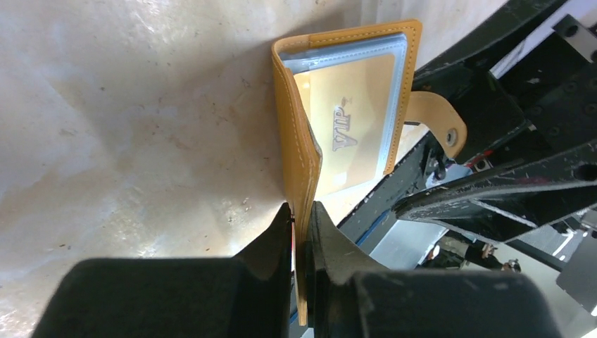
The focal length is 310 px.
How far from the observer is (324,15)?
0.502 feet

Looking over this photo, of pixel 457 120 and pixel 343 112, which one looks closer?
pixel 343 112

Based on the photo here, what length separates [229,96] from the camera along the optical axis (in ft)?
0.430

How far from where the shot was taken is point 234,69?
0.127 m

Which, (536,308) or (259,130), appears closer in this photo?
(536,308)

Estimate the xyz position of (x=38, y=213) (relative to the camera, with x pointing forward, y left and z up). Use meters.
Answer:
(0.095, 0.084, -0.014)

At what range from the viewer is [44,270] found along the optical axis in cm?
10.5

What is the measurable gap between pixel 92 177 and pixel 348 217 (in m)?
0.235

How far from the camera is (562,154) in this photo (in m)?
0.136

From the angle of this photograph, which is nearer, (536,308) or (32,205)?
(536,308)

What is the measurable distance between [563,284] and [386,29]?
118.3cm

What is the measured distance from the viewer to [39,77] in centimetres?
8.2

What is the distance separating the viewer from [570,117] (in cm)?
15.7

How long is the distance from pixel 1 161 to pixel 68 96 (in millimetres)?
25

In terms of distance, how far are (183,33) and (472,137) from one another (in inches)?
7.09

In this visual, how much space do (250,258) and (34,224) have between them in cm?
7.3

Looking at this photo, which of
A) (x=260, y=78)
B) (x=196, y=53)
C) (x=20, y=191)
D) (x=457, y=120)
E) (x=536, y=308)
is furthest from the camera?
(x=457, y=120)

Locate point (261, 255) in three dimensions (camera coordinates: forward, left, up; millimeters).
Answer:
(84, 12, -24)

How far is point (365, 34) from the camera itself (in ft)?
0.460

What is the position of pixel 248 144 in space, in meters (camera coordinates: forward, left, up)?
(0.153, 0.027, 0.012)

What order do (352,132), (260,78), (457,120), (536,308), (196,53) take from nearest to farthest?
(536,308)
(196,53)
(260,78)
(352,132)
(457,120)

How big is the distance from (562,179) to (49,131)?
0.642ft

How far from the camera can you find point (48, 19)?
0.078m
